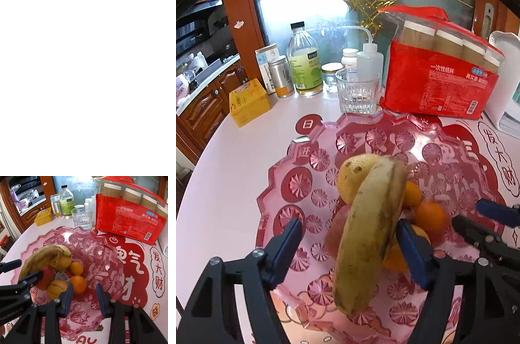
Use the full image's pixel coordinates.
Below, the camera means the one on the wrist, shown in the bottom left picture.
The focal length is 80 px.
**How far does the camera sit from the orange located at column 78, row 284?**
about 6.3 inches

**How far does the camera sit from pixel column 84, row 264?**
about 8.7 inches

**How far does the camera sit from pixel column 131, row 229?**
about 9.5 inches

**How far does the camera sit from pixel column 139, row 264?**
about 8.5 inches

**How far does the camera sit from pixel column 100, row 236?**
about 7.6 inches

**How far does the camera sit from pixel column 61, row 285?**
about 5.7 inches

